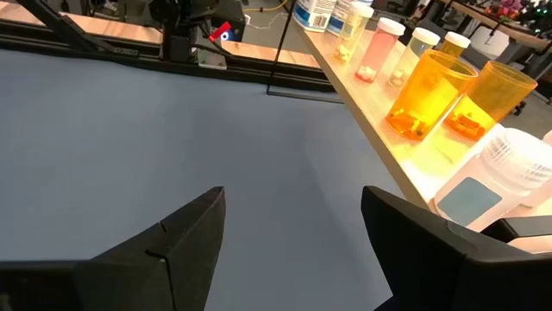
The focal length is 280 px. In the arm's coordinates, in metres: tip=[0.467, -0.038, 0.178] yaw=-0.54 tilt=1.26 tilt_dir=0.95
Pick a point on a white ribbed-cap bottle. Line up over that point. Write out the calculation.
White ribbed-cap bottle: pixel (483, 187)
Spot straight below the gripper: below the image
Gap right in the image ~ 0.110 m
Gap up in the image ~ 0.036 m
Image right, in the arm's axes = (cos(yaw), sin(yaw)) = (cos(-0.54), sin(-0.54)) = (0.858, -0.514)
Image up, in the arm's axes = (-sin(yaw), cos(yaw)) = (0.514, 0.858)
Move = gap right * image right + gap up * image up = 0.110 * (0.858, -0.514) + 0.036 * (0.514, 0.858) = (0.113, -0.026) m
Target = tip + move = (0.467, -0.038) + (0.113, -0.026) = (0.580, -0.064) m
Distance to move = sqrt(0.113**2 + (-0.026)**2) = 0.116 m
Lined up before the move (within 0.02 m)? 0.116 >= 0.02, so no
